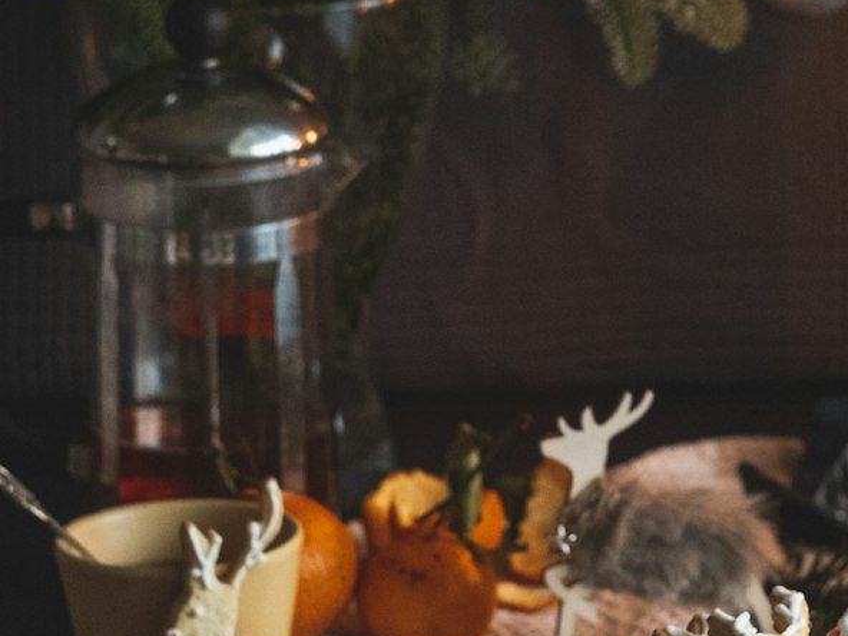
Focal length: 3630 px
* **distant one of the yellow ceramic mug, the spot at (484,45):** the spot at (484,45)
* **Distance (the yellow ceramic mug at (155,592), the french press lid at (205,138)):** 0.20 m
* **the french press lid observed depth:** 1.45 m
